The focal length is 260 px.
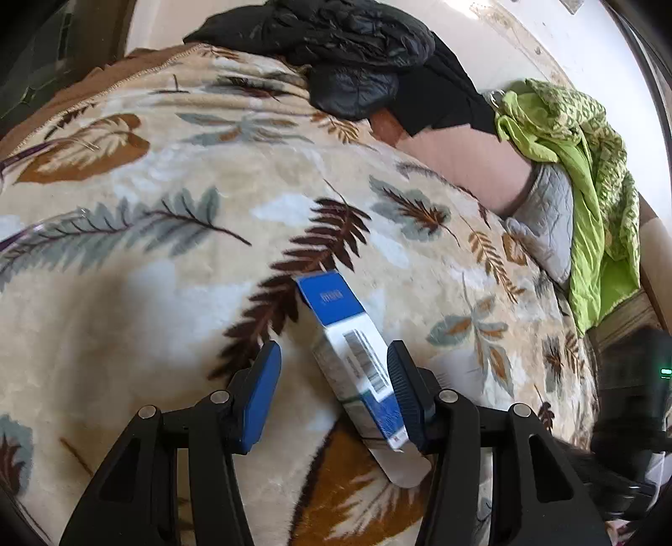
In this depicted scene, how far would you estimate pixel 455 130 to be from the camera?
47.2 cm

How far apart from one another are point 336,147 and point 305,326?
0.27m

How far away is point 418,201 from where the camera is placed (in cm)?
35.6

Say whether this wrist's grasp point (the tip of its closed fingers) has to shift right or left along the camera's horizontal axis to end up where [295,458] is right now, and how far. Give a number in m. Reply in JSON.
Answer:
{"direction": "left", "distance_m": 0.021}

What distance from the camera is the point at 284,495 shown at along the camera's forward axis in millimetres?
99

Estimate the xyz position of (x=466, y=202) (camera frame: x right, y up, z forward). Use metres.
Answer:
(0.279, 0.164, 0.482)

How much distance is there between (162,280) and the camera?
5.16 inches

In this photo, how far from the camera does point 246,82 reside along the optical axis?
31.4 centimetres

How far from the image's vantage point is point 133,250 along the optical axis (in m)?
0.12

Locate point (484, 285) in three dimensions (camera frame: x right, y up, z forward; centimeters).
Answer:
(20.6, -0.7, 31.4)

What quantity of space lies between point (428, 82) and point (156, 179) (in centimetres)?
56.2

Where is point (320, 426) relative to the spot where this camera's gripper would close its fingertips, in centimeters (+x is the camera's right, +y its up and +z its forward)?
(-0.8, -5.0, 0.2)

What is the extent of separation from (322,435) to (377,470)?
1.75 inches

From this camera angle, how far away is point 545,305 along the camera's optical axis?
43.1cm

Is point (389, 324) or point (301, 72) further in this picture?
point (301, 72)

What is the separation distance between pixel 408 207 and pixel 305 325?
23.8 centimetres

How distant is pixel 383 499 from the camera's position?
117 mm

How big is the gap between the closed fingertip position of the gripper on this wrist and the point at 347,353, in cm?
0.8

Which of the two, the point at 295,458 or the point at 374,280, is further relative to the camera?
the point at 374,280

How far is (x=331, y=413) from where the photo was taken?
140mm

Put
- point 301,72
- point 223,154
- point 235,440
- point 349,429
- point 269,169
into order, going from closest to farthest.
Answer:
point 235,440, point 349,429, point 223,154, point 269,169, point 301,72

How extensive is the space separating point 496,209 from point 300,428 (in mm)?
717

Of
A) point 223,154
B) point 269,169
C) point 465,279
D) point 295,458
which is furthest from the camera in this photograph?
point 465,279

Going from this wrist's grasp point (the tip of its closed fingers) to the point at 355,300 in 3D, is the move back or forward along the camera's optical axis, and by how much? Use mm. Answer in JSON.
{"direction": "forward", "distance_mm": 25}

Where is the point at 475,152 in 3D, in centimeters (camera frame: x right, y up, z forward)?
(33.9, 30.7, 50.2)

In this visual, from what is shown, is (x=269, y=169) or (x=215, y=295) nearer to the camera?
(x=215, y=295)

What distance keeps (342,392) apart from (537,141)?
82.5cm
